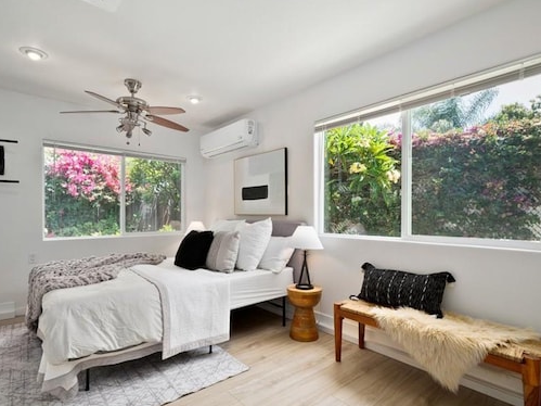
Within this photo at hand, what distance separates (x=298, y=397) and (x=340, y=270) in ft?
4.15

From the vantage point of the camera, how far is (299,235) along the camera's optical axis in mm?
2807

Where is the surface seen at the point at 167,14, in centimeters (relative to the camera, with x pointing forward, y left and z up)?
(207, 70, 128)

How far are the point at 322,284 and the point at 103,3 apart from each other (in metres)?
2.86

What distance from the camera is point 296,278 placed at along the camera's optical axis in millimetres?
3261

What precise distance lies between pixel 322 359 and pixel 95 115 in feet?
12.8

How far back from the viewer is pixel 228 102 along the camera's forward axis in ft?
12.2

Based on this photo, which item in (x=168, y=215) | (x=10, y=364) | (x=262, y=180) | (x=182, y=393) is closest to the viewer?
(x=182, y=393)

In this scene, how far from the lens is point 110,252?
393cm

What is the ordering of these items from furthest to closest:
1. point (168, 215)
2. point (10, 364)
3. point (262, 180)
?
point (168, 215)
point (262, 180)
point (10, 364)

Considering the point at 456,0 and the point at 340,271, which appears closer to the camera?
the point at 456,0

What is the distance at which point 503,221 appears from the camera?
6.51 ft

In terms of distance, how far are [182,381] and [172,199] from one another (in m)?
3.10

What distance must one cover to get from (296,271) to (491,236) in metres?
1.83

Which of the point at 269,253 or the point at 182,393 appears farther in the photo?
the point at 269,253

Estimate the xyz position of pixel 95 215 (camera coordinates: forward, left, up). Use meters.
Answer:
(3.92, 2.30, -0.17)

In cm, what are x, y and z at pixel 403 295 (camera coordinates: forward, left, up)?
(215, -97, -68)

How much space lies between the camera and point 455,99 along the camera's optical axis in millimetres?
2257

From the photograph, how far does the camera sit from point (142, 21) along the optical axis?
83.8 inches

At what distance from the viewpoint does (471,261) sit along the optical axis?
2.02 m

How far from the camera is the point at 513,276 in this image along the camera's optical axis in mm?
1840

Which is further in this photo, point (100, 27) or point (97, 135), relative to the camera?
point (97, 135)

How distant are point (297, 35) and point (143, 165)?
3015 mm
